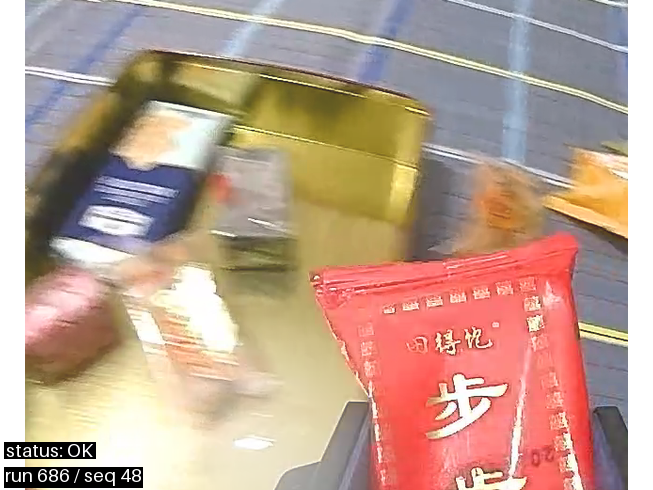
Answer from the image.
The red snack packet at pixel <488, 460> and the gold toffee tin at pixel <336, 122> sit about 24.3 cm from each other.
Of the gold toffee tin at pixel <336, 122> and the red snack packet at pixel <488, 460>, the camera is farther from the gold toffee tin.
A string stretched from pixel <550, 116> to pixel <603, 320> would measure 17.1 cm.
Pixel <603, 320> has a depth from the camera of 27.1 cm.
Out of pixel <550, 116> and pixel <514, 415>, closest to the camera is pixel <514, 415>.
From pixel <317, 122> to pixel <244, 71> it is 5.1 cm.
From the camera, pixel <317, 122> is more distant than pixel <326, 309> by 19.4 cm.
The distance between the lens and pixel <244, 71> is 31.1 cm.
